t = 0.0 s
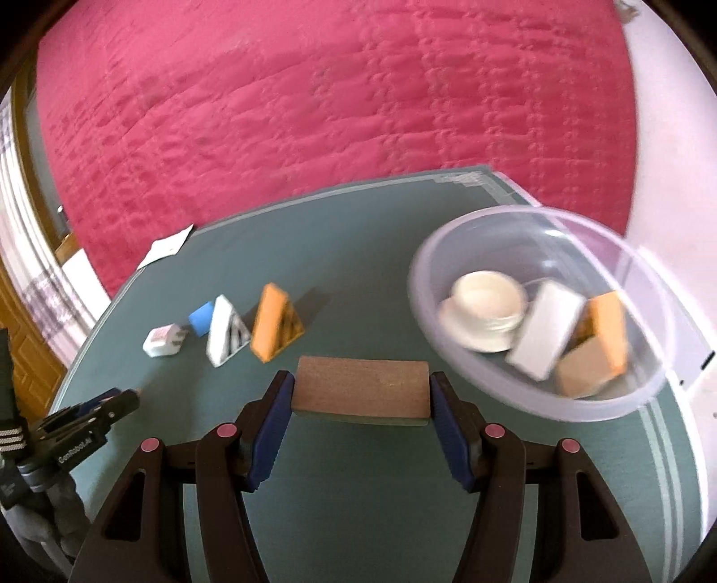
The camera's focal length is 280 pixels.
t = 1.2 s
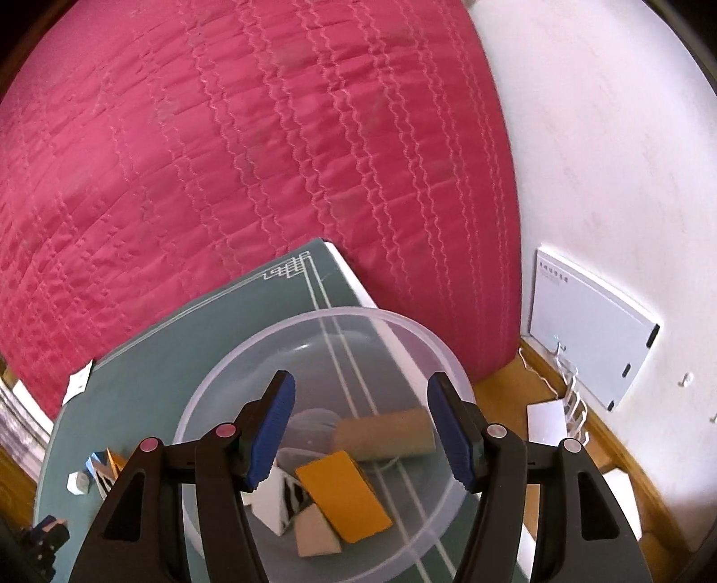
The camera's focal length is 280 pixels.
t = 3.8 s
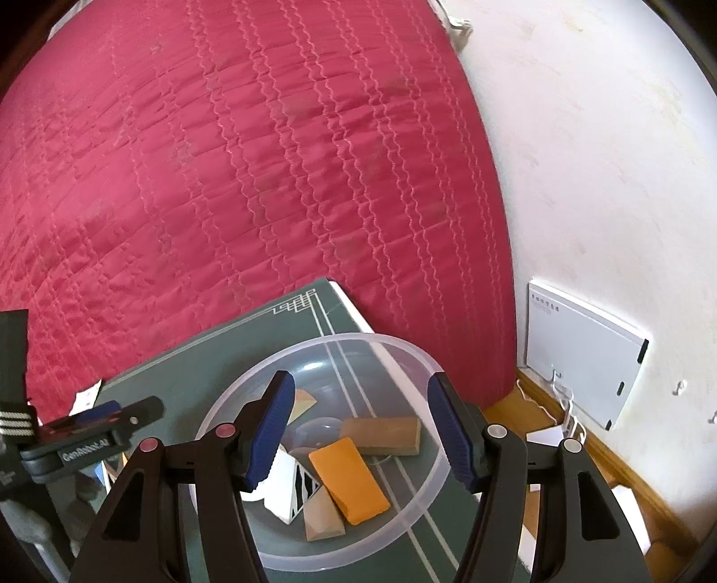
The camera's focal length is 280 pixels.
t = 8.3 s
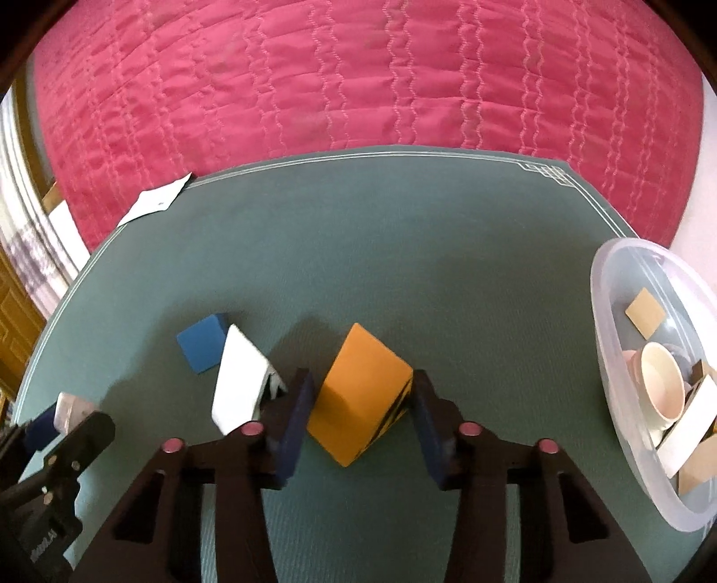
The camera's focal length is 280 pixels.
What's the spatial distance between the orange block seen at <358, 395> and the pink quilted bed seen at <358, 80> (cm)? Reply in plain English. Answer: Best guess: 39.4 cm.
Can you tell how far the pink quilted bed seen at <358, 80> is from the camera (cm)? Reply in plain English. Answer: I'd estimate 29.2 cm.
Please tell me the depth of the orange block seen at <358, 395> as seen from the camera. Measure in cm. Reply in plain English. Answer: Around 10.1 cm.
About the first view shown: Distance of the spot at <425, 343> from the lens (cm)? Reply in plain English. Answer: The depth is 19.3 cm.
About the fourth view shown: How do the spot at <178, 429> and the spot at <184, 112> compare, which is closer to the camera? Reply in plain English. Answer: It's the spot at <178, 429>.
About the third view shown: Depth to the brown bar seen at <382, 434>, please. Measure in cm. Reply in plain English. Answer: Roughly 18.5 cm.
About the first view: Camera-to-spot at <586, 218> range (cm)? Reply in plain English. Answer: The depth is 48.9 cm.
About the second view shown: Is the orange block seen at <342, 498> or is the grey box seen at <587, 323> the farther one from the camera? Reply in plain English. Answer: Farther: the grey box
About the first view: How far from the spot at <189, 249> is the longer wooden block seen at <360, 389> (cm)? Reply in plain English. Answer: ~50.5 cm
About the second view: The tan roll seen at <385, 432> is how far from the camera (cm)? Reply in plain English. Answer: I'd estimate 15.8 cm.
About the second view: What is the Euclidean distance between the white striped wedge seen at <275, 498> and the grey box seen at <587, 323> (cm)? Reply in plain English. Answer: ~75.4 cm
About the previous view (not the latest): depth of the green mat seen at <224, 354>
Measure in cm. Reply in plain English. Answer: The depth is 40.5 cm.
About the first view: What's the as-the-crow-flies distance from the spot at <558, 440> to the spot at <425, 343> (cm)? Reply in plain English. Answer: About 11.5 cm.
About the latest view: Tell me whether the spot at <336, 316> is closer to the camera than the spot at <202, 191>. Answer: yes
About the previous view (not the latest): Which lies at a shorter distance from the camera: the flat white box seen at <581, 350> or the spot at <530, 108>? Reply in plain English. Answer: The spot at <530, 108> is closest.
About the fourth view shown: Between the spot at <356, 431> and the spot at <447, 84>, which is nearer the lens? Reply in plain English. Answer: The spot at <356, 431> is nearer the lens.
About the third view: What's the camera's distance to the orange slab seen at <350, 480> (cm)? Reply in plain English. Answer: 14.9 cm.
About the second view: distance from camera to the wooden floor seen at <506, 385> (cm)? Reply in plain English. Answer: Its depth is about 87.5 cm.
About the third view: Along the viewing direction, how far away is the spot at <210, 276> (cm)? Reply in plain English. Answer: Roughly 49.4 cm from the viewpoint.
